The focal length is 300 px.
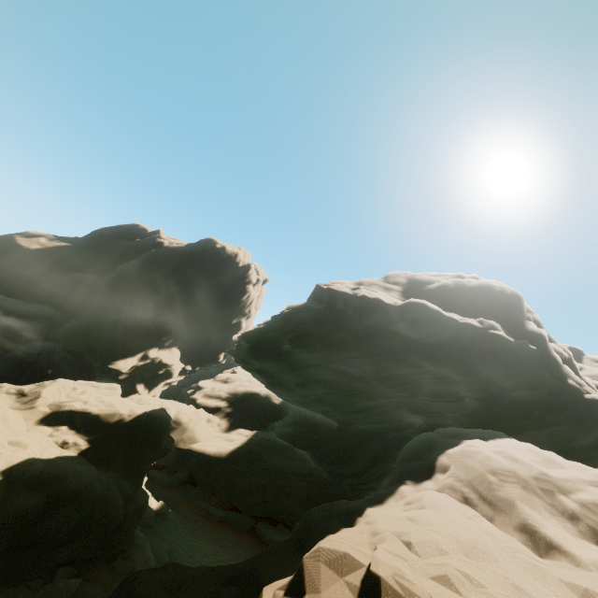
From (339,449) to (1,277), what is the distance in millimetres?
52500

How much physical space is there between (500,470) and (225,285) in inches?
1849

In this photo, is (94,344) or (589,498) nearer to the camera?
(589,498)

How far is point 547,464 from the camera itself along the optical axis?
852 centimetres

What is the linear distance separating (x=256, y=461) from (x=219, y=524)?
18.6 feet

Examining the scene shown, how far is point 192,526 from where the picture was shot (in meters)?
23.3

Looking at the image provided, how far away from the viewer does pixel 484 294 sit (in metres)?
24.1

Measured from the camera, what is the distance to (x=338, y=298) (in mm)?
17766

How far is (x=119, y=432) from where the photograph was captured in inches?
662

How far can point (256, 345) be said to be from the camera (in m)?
17.8

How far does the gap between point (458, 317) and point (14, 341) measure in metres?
43.4

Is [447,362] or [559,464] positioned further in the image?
[447,362]

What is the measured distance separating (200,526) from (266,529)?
5.24 metres

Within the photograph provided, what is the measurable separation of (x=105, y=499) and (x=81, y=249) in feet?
165

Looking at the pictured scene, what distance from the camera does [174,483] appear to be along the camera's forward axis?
28594mm

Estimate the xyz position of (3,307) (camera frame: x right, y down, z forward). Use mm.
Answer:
(-32886, 987, 33250)

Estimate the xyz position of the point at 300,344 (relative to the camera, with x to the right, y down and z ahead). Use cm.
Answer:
(8, 258, 1705)

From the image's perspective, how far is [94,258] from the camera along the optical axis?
50.3 meters

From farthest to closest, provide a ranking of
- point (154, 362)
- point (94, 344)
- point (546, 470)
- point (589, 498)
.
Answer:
point (154, 362), point (94, 344), point (546, 470), point (589, 498)

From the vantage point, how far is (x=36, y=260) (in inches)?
1784

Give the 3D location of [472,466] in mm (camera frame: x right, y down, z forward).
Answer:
(4787, 4632, 8258)

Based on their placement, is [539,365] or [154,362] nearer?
[539,365]

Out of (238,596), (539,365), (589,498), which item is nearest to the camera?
(238,596)
